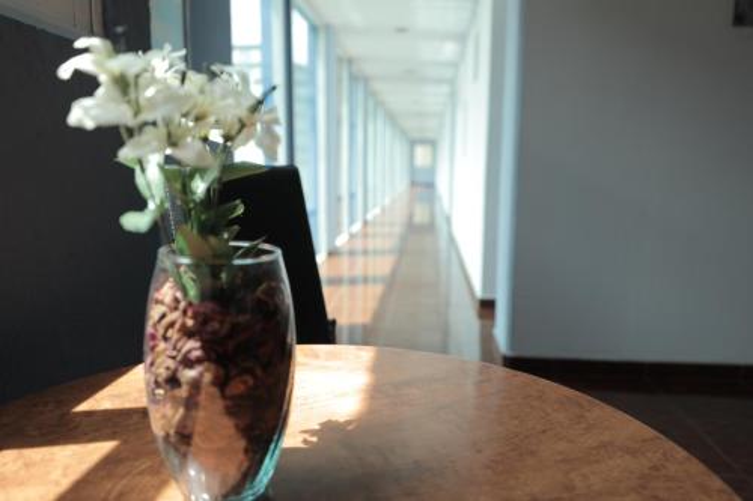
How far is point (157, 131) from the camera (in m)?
0.65
